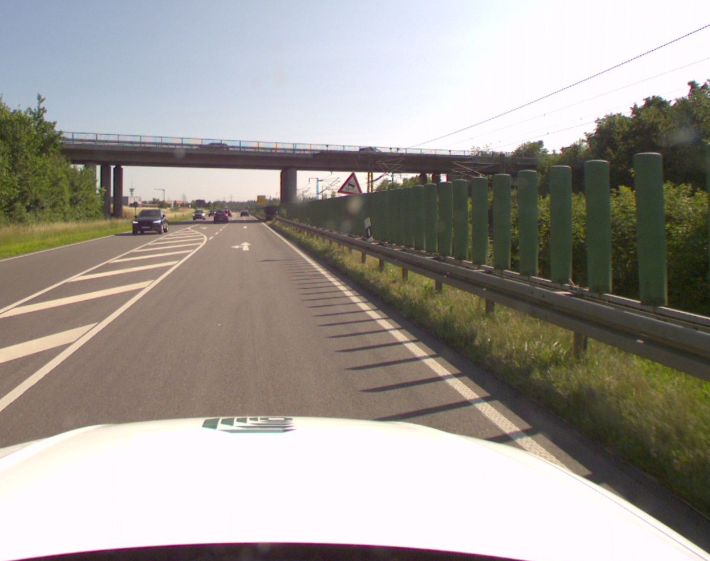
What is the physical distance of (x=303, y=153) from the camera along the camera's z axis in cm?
6540

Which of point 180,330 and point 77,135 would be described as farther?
point 77,135

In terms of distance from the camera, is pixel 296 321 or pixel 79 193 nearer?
pixel 296 321

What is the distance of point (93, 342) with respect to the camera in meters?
6.02

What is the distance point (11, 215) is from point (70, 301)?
26345 millimetres

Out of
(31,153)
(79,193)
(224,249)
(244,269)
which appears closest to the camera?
(244,269)

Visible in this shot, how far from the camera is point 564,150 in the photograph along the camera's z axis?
214 feet

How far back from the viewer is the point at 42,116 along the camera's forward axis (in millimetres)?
36897

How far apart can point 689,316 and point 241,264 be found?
38.3ft

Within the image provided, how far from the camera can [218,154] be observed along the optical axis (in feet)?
197

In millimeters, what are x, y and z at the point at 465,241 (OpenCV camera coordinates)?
(1565, -616, 8847)

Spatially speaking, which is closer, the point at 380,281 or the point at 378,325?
the point at 378,325

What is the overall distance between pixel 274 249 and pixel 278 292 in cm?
1061

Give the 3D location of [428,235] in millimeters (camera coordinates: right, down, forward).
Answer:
(1194, -792, 10171)

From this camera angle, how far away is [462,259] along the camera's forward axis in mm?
8804

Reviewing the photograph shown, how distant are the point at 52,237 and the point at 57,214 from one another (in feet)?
29.0

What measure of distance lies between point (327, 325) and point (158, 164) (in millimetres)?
61754

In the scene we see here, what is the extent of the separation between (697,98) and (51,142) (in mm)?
49592

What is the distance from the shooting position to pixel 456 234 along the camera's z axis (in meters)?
8.87

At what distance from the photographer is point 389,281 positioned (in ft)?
37.4

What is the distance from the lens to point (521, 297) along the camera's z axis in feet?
21.1

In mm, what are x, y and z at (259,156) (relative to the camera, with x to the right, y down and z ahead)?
(-11455, -14321, 63428)

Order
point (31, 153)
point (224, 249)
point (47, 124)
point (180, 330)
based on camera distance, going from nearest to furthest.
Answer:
point (180, 330) → point (224, 249) → point (31, 153) → point (47, 124)
